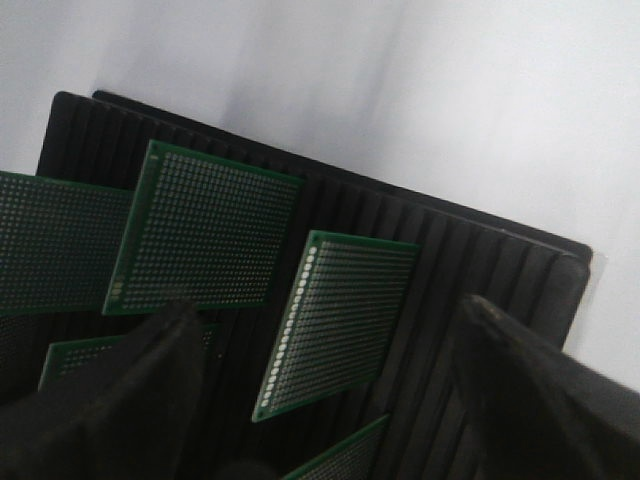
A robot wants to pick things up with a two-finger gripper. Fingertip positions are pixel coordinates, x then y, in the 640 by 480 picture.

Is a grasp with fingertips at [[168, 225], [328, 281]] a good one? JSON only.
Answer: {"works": false, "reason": "blocked"}

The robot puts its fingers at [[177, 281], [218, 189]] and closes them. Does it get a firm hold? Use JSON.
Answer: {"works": false, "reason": "too_narrow"}

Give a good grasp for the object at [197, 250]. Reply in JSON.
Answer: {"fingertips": [[152, 329], [243, 139]]}

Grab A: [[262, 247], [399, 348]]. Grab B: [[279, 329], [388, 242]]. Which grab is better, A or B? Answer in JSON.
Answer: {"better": "A", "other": "finger_hits_object"}

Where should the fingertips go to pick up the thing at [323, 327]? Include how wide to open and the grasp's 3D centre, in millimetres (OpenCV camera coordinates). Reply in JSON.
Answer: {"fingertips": [[253, 301], [394, 340]], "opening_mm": 52, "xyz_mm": [0, 35, 173]}

